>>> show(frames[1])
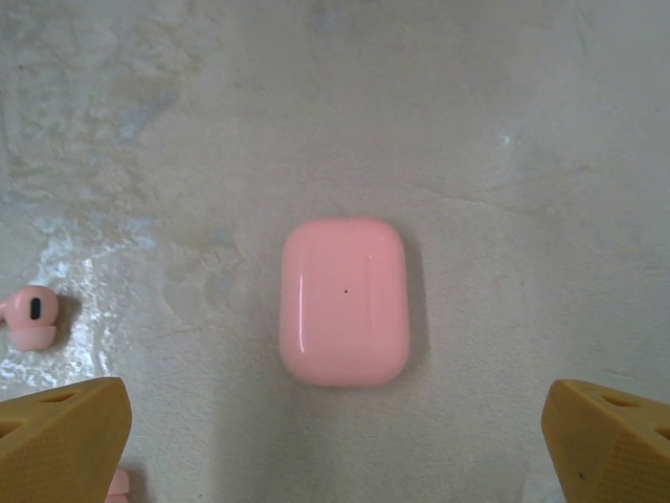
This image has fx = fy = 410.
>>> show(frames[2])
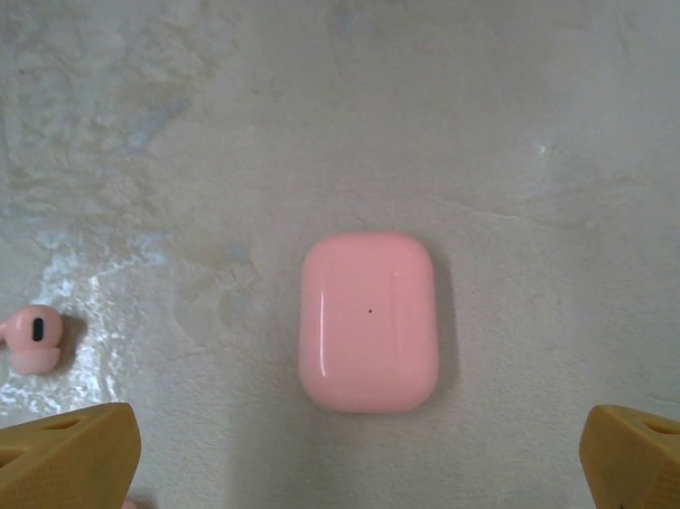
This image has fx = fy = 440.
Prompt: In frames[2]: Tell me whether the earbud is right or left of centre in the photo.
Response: Left

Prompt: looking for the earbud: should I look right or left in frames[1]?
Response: Left

